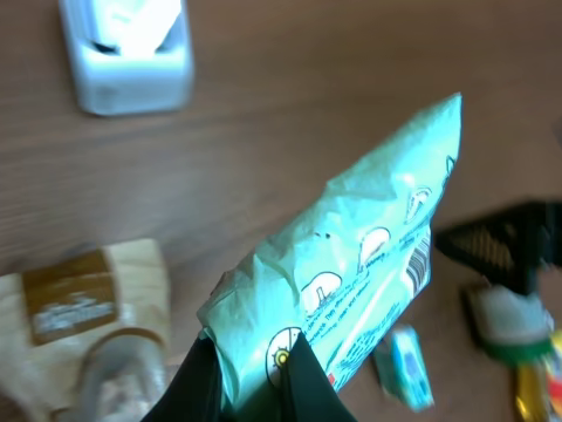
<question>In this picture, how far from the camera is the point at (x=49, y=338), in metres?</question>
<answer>approx. 0.26 metres</answer>
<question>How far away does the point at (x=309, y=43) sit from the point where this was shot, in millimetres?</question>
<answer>approx. 452 millimetres</answer>
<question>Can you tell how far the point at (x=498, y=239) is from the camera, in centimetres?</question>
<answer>approx. 29 centimetres</answer>
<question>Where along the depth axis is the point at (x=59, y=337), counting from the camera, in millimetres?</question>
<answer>approx. 263 millimetres</answer>
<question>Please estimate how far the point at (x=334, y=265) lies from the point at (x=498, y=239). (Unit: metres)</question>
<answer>approx. 0.24 metres</answer>
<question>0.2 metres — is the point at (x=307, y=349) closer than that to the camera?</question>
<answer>yep</answer>
